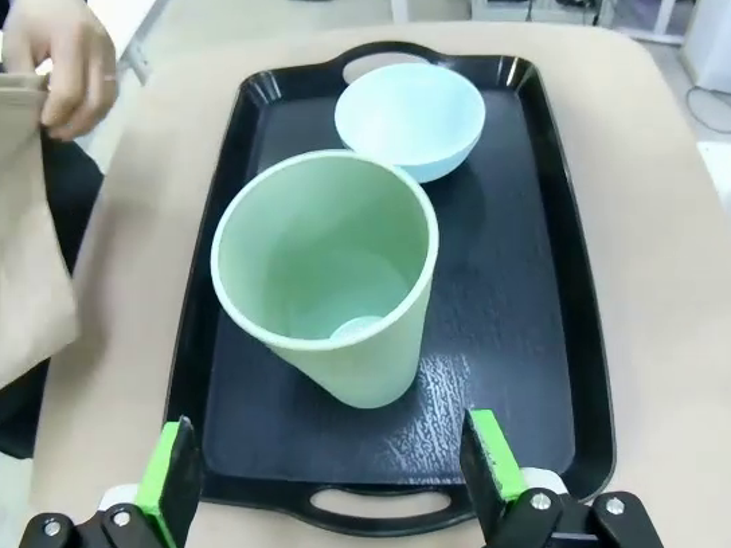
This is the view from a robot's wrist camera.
- nearer to lens (the black tray at (515, 267) / the pale green cup at (327, 273)): The pale green cup
- the surface at (208, 110) range from camera: 48 centimetres
- foreground pick, the surface at (156, 73) vs the light blue bowl at (411, 118): The light blue bowl at (411, 118)
